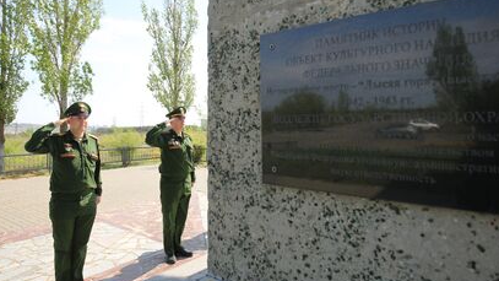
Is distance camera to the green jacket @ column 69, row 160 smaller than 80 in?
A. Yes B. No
B
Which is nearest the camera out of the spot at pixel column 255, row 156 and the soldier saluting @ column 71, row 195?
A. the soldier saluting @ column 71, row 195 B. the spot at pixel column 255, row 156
B
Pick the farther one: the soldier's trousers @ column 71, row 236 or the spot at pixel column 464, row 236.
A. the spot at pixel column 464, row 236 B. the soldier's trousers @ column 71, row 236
B
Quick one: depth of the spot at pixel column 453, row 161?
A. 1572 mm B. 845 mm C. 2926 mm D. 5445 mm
A
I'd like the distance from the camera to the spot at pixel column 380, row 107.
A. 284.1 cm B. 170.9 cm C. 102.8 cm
B
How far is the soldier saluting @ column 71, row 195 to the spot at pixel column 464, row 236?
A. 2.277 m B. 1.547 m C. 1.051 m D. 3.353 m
D
